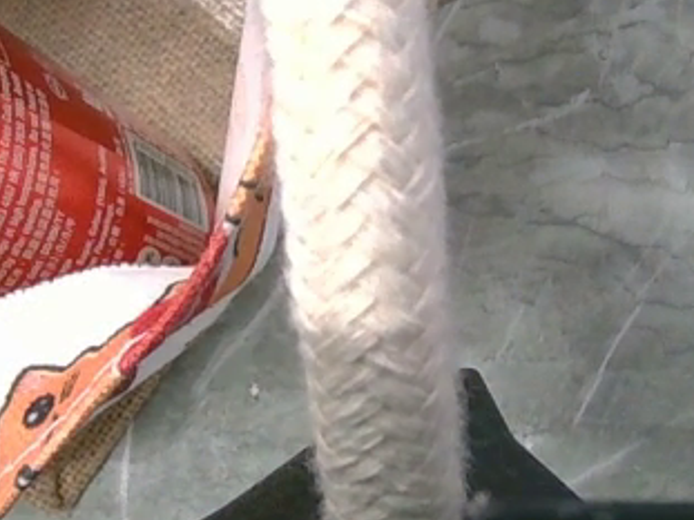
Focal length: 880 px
The point at 54,1 is farther from the camera than the point at 608,237 by 48 mm.
The point at 512,289 lies at roughly 201 mm from the camera.
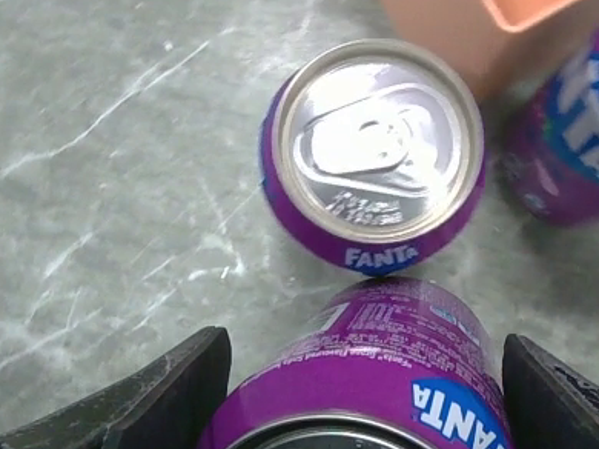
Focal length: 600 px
The point at 446,305 is farther from the camera than the point at 447,448 by 74 mm.
The point at 125,120 lies at roughly 278 mm from the camera.
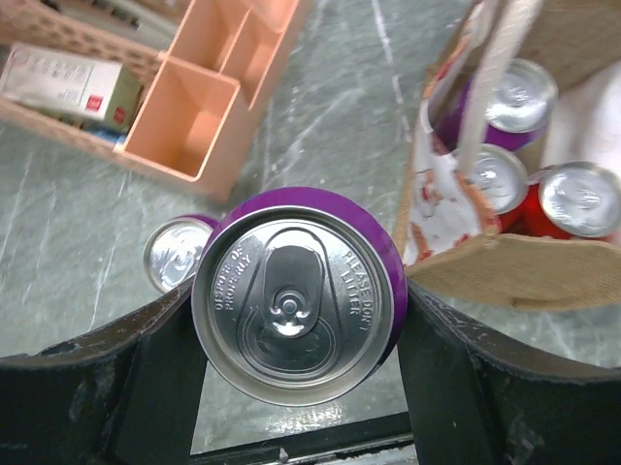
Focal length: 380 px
The point at 90,191 lies at roughly 370 mm from the camera.
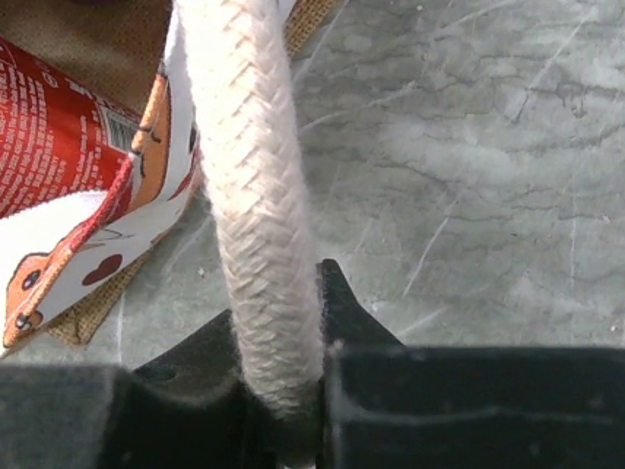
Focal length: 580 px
The point at 555,149 lies at roughly 191 mm from the camera.
